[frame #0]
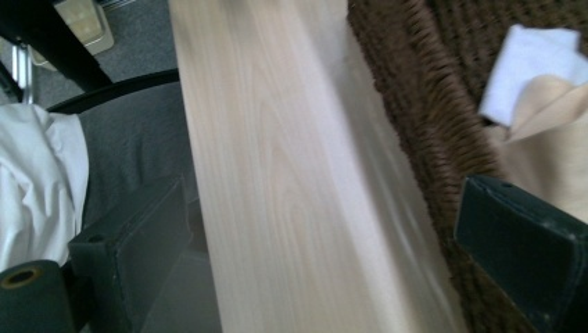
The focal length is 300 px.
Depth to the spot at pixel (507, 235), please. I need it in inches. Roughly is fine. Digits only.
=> 3
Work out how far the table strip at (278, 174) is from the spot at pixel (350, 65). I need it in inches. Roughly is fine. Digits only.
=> 4
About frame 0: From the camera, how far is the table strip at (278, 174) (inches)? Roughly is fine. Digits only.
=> 10
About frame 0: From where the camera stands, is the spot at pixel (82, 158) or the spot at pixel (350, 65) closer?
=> spot at pixel (350, 65)
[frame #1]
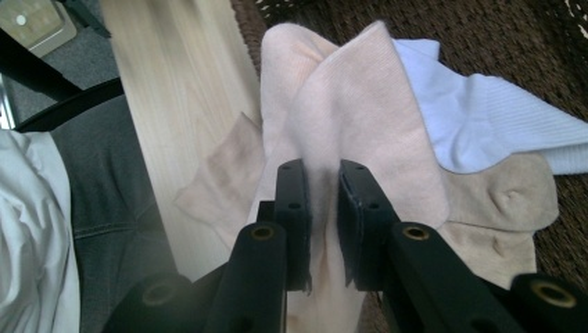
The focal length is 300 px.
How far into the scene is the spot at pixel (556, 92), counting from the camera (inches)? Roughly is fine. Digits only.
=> 10
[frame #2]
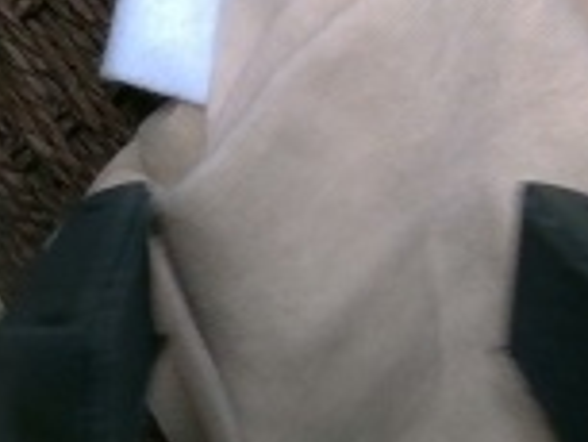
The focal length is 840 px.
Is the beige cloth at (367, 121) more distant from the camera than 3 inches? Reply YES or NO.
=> YES.
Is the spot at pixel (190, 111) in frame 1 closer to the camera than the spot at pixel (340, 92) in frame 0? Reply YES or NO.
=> NO.
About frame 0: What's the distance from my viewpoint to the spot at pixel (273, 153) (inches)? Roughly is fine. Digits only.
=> 10
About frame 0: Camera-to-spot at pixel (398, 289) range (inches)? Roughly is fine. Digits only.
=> 8
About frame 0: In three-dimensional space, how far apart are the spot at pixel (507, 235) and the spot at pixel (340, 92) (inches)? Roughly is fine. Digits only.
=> 8
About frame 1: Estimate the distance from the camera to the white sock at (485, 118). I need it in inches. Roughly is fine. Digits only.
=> 10
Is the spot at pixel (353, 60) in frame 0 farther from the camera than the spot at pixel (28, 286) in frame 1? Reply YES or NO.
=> NO.
